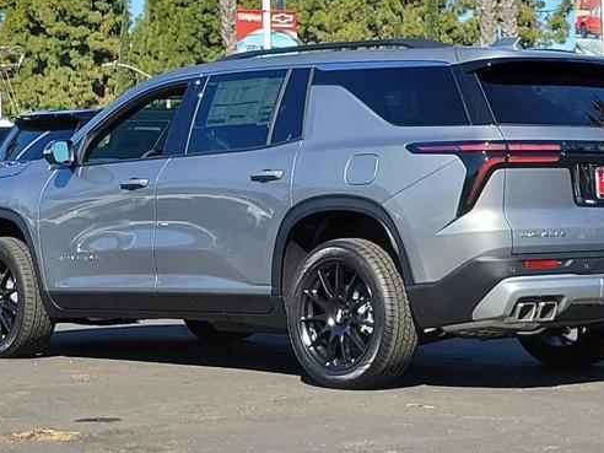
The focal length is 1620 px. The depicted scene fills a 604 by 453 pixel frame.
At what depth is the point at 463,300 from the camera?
26.6ft

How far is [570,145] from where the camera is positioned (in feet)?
27.0

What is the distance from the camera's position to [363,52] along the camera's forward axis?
9043 millimetres

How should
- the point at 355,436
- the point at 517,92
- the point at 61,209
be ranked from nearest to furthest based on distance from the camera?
the point at 355,436
the point at 517,92
the point at 61,209

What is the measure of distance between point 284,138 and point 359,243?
31.1 inches

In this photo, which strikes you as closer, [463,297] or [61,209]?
[463,297]

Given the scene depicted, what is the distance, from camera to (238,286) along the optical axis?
29.9ft

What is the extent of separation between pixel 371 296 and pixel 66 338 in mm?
4033

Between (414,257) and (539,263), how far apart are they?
2.08 feet

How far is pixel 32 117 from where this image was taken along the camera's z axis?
15.2 meters

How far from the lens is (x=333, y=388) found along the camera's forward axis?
28.5ft

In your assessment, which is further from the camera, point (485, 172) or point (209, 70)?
point (209, 70)

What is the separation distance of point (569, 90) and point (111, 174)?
9.53 feet

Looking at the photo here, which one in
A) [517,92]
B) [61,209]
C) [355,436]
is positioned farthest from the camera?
[61,209]

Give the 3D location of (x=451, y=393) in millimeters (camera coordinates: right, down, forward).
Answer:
(782, 875, 8514)

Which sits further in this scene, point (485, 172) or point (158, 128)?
point (158, 128)

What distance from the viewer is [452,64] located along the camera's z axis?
8.45 meters

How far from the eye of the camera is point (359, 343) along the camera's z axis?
28.2 feet

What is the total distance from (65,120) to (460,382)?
7248mm

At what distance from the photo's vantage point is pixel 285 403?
8206 millimetres

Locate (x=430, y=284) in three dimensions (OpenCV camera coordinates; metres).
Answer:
(0.65, 0.29, 8.20)

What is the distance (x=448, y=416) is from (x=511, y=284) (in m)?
0.78

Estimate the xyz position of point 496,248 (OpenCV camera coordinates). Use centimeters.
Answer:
(96, 11, 803)
